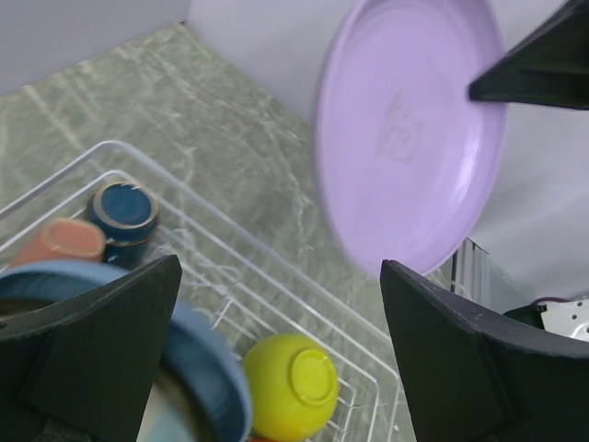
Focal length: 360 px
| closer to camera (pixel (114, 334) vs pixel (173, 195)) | pixel (114, 334) |
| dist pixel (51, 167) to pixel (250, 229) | 250 mm |
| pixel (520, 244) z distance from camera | 753 mm |
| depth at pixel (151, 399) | 179 mm |
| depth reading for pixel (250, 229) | 506 mm |
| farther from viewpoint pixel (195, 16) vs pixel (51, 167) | pixel (195, 16) |
